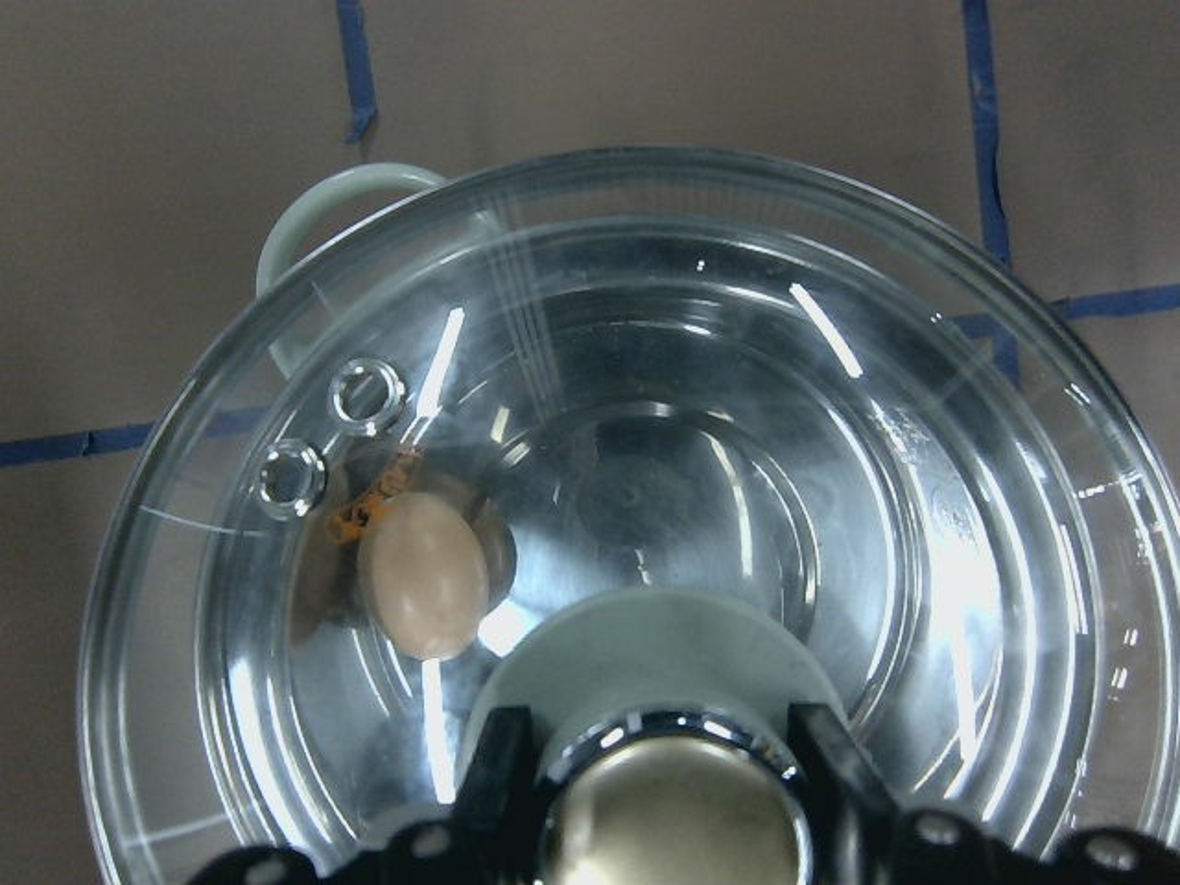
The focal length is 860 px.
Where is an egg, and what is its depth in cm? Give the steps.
Pixel: (419, 557)
Endpoints: (423, 493), (423, 659)
Span in pixels = 659 − 493 = 166 px
Actual span ≈ 5.4 cm
Depth = focal length × actual span ÷ span in pixels = 860 × 5.4 ÷ 166 = 28.0 cm
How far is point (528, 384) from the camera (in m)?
0.27
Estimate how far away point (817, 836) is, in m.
0.14
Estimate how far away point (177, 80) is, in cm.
33.8
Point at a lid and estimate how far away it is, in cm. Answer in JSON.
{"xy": [657, 367], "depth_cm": 27.3}
